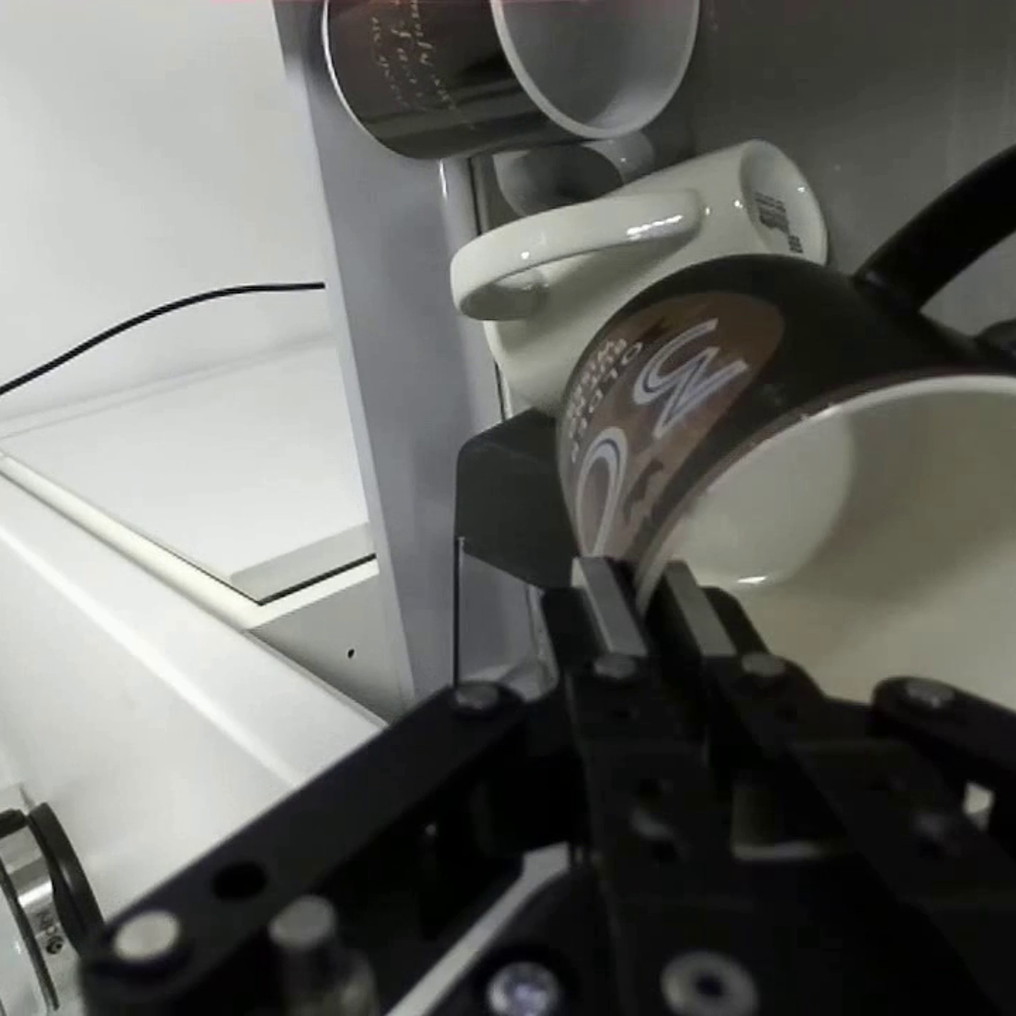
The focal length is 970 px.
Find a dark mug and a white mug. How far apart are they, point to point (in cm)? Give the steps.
Dark mug: at (467, 75), depth ≈ 30.0 cm
White mug: at (549, 270), depth ≈ 30.7 cm
Offset in the image plane ≈ 6.5 cm
Depth offset = 30.7 - 30.0 = 0.7 cm
Distance = sqrt(offset in the image plane^2 + depth offset^2) = sqrt(6.5^2 + 0.7^2) = 6.5 cm
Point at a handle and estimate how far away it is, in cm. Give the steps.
Location: (624, 220)
Opposite edges: (455, 301), (673, 192)
Size in the image = sqrt((673 - 455)^2 + (301 - 192)^2) = 244 px
Actual size ≈ 7.3 cm
Distance from the camera = focal length * actual size / size in the image = 970 * 7.3 / 244 = 29.0 cm
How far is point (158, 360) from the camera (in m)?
1.008
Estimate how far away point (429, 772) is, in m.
0.107
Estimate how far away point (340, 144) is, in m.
0.415
